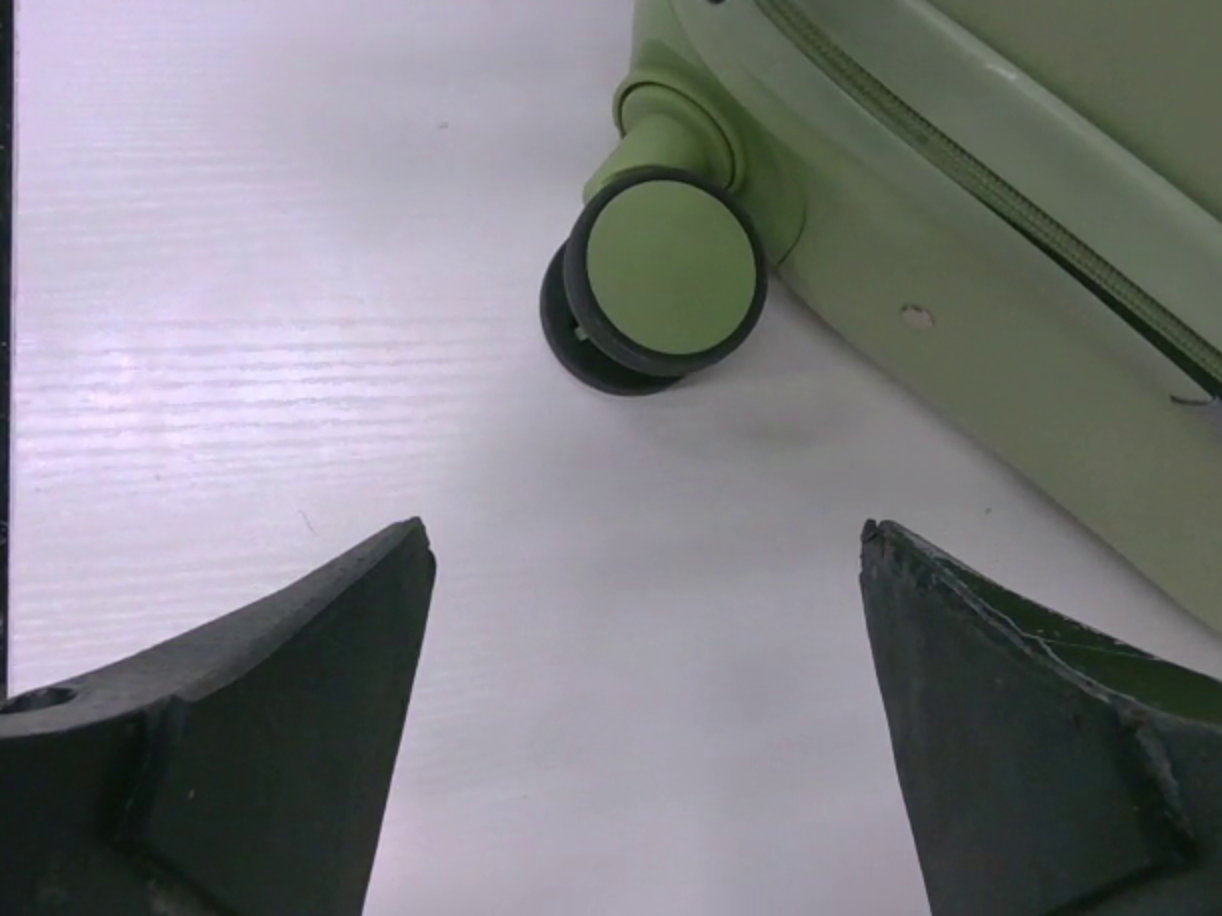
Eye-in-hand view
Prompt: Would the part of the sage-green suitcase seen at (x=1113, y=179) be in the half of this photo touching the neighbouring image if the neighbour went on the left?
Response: no

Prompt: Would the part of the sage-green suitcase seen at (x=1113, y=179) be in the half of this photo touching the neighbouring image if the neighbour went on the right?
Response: yes

